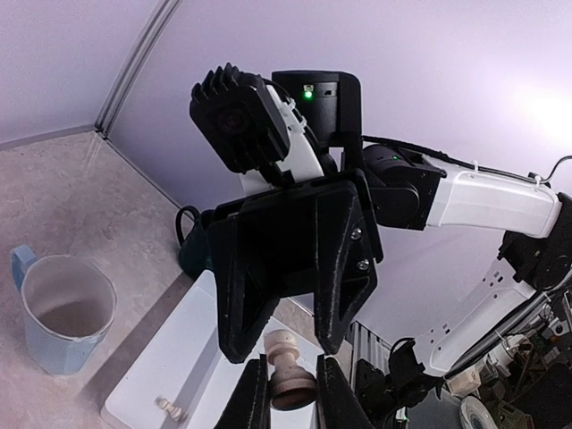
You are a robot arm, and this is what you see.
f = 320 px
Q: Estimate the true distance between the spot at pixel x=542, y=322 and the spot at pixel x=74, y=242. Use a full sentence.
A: The spot at pixel x=542, y=322 and the spot at pixel x=74, y=242 sit about 94.9 cm from each other.
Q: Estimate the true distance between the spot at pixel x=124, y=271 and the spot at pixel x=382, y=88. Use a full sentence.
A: The spot at pixel x=124, y=271 and the spot at pixel x=382, y=88 sit about 51.2 cm from each other.
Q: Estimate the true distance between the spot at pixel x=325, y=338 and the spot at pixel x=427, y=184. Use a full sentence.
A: The spot at pixel x=325, y=338 and the spot at pixel x=427, y=184 sit about 17.6 cm from each other.
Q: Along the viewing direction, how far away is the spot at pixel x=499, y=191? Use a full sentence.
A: The spot at pixel x=499, y=191 is at a depth of 25.3 cm.
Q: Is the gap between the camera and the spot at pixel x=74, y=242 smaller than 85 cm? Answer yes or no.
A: Yes
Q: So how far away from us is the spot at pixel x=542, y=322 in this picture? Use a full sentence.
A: The spot at pixel x=542, y=322 lies at roughly 55.5 cm from the camera.
